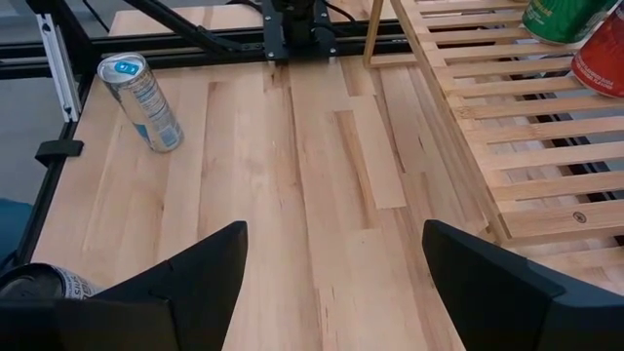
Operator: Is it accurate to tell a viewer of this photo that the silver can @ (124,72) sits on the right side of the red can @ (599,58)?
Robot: no
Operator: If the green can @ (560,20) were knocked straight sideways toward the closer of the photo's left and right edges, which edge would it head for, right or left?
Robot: right
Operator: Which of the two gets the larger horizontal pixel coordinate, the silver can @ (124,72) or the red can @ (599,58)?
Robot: the red can
